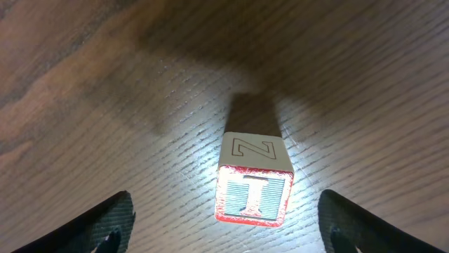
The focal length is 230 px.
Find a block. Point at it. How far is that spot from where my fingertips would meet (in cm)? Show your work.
Where the fingertips would meet: pixel (221, 209), depth ≈ 9.5 cm
Block: pixel (256, 171), depth ≈ 8.8 cm
Ahead = object depth − fingertip depth = 8.8 − 9.5 = -0.7 cm
Right of the fingertips ≈ 1.3 cm
Down from the fingertips ≈ -1.7 cm
Distance = √(ahead² + right² + down²) = √((-0.7)² + 1.3² + (-1.7)²) = 2.3 cm
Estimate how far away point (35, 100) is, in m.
0.12
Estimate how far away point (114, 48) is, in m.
0.10
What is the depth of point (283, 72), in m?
0.10
